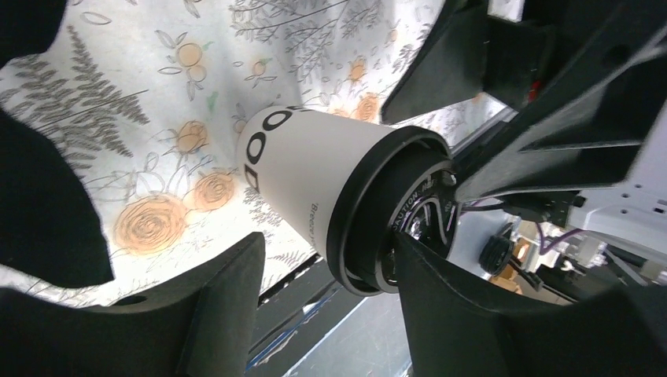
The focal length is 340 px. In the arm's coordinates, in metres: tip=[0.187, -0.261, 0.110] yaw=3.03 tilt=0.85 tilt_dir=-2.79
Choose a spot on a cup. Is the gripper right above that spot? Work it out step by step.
Cup: at (307, 177)
Where the gripper would land: (330, 234)
Offset right in the picture ≈ 0.006 m (measured parallel to the ground, though from here the point appears left of the landing spot)
Offset up in the picture ≈ 0.017 m
Picture right, in the arm's axes = (cos(yaw), sin(yaw)) = (cos(3.03), sin(3.03)) = (-0.994, 0.111)
Picture up, in the arm's axes = (-sin(yaw), cos(yaw)) = (-0.111, -0.994)
Move = offset right × picture right + offset up × picture up = 0.006 × (-0.994, 0.111) + 0.017 × (-0.111, -0.994) = (-0.008, -0.016) m
Target = tip + move = (0.187, -0.261) + (-0.008, -0.016) = (0.179, -0.277) m
Distance to move = √((-0.008)² + (-0.016)²) = 0.018 m
Lined up (within 0.02 m)? 0.018 < 0.02, so yes
